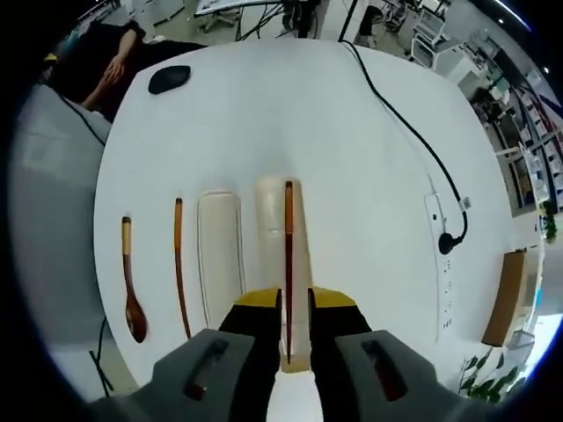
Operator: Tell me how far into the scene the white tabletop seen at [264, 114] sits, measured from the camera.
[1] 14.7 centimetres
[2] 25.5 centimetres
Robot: 2
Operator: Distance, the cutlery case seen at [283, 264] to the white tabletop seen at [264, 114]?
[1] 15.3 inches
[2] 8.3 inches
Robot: 2
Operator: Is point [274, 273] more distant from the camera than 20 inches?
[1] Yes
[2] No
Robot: 2
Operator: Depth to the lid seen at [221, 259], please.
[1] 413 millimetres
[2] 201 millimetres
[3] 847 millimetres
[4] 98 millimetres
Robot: 2
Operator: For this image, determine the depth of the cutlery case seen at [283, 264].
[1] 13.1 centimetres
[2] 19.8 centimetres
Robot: 2
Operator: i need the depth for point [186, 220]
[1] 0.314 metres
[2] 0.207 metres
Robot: 2
